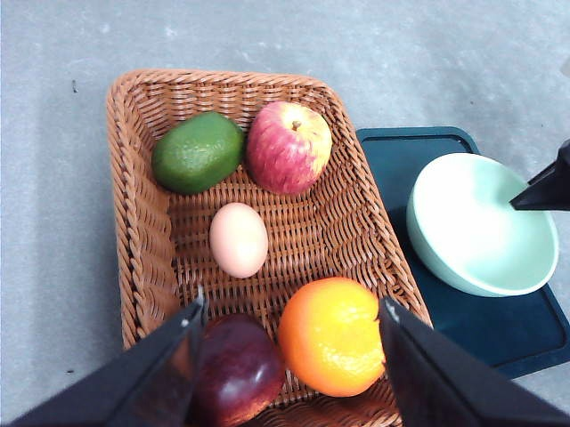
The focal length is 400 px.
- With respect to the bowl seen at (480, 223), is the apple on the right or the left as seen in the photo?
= left
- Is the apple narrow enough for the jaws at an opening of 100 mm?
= Yep
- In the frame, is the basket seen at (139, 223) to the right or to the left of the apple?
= left
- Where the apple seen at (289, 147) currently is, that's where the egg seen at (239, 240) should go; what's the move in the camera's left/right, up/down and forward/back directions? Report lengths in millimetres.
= 37 right; 71 up; 18 forward
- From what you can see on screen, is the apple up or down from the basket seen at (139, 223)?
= up
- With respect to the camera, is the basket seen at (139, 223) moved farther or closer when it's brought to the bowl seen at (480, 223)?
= farther
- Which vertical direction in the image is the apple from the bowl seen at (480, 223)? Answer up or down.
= up
